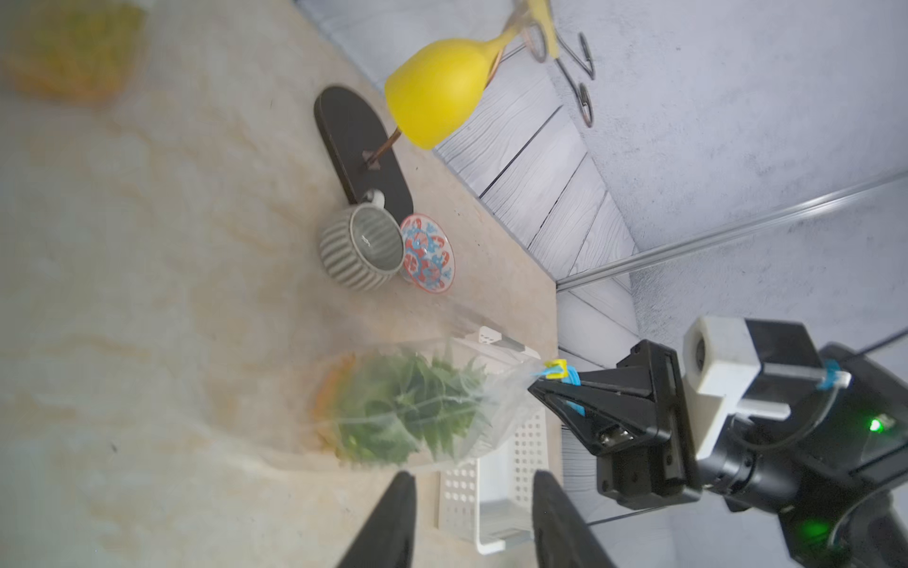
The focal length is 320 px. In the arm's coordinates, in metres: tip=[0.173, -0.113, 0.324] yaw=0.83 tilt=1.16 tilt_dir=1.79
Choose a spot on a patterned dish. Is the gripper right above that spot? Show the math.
Patterned dish: pixel (427, 269)
Spot straight below the gripper: (179, 453)
Gap right in the image: about 0.243 m
Gap up in the image: about 0.250 m
Image right, in the arm's axes = (cos(yaw), sin(yaw)) = (cos(0.83), sin(0.83)) = (0.675, 0.738)
Image up, in the arm's axes = (-sin(yaw), cos(yaw)) = (-0.738, 0.675)
Move = gap right * image right + gap up * image up = 0.243 * (0.675, 0.738) + 0.250 * (-0.738, 0.675) = (-0.020, 0.348) m
Target = tip + move = (0.173, -0.113) + (-0.020, 0.348) = (0.153, 0.235) m
Length of the move = sqrt((-0.020)^2 + 0.348^2) = 0.349 m
Lined up (within 0.02 m)? 0.349 >= 0.02, so no
